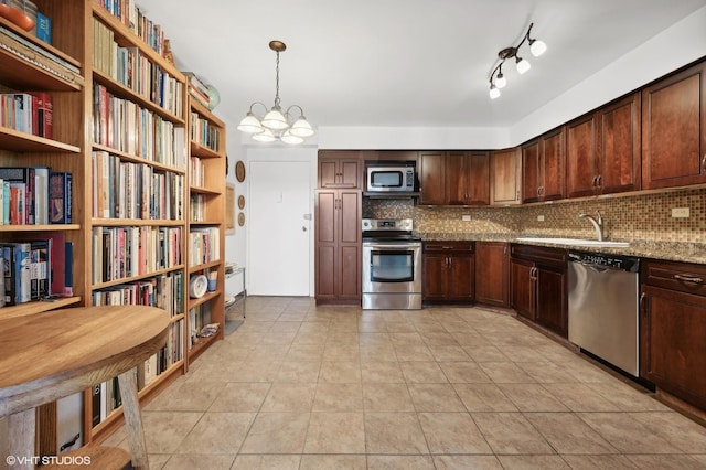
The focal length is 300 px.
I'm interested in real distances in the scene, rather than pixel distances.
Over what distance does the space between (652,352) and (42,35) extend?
3.62 meters

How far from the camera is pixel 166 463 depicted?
4.33 ft

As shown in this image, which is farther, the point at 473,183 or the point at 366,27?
the point at 473,183

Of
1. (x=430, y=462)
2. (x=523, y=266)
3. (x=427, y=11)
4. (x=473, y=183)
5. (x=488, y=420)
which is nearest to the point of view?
(x=430, y=462)

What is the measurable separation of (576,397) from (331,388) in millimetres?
1523

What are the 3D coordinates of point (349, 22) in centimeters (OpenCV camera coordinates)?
(-3, -143, 201)

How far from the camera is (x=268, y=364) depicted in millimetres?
2266

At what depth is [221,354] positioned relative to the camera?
7.95 ft

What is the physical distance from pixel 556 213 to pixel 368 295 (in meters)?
2.49

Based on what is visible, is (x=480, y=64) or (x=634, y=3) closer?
(x=634, y=3)

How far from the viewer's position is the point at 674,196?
7.55ft

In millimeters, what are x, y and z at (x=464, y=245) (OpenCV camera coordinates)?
(1447, 135, 3854)

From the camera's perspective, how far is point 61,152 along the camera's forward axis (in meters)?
1.31

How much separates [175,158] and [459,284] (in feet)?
11.1

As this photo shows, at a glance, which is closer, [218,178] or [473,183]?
[218,178]

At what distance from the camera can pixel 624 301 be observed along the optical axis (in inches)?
80.7

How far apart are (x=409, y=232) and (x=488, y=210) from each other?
1.20 metres

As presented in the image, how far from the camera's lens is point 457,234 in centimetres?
410

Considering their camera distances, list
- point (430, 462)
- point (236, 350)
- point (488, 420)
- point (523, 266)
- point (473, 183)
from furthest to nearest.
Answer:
point (473, 183) > point (523, 266) > point (236, 350) > point (488, 420) > point (430, 462)

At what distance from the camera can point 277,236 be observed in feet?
14.8

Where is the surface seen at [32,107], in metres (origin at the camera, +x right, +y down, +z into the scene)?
(-1.30, -0.52, 1.21)

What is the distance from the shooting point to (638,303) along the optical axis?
1962 millimetres

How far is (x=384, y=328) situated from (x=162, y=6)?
3114mm
